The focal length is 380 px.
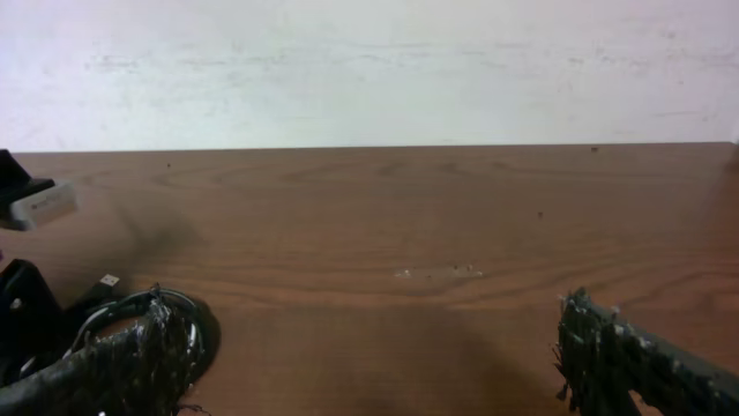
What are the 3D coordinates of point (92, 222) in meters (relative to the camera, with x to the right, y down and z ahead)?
(-0.341, 0.020, 0.463)

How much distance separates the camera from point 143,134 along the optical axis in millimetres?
606

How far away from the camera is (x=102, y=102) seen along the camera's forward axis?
58.0 cm

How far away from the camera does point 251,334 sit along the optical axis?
30.6 centimetres

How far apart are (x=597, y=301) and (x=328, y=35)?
1.484 feet

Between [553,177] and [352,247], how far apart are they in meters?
0.297

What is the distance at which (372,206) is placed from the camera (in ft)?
1.516

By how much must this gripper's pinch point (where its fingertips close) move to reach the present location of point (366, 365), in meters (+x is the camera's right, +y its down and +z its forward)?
(0.001, 0.083, 0.181)

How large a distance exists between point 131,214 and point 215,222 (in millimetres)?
122

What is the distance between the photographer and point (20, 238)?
0.441 m

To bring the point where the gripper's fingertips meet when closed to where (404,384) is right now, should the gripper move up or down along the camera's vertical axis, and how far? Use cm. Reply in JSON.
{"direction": "down", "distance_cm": 9.0}

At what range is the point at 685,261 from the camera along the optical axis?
352mm

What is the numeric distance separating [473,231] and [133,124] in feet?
1.805

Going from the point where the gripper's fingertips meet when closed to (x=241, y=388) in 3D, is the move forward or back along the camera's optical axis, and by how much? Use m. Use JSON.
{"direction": "forward", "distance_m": 0.171}

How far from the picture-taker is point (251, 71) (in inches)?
21.54

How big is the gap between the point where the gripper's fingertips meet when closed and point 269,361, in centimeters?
21.9

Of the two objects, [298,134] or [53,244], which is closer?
[53,244]

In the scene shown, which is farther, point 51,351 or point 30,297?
point 51,351

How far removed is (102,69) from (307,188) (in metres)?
0.368

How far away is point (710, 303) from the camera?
0.308 m

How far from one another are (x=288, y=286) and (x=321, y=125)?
0.309 metres

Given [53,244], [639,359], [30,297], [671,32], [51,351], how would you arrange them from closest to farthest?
[639,359]
[30,297]
[51,351]
[53,244]
[671,32]

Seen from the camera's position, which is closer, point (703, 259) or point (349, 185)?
point (703, 259)

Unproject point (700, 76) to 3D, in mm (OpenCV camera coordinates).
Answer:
(489, -189, 543)

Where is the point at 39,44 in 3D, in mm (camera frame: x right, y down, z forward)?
(-475, -236, 541)

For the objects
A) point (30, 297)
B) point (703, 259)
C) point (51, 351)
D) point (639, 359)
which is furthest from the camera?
point (703, 259)

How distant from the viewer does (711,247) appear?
36.6 cm
